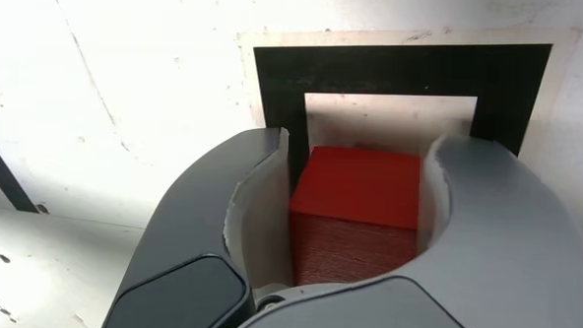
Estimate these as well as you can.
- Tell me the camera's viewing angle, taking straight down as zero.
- 40°.
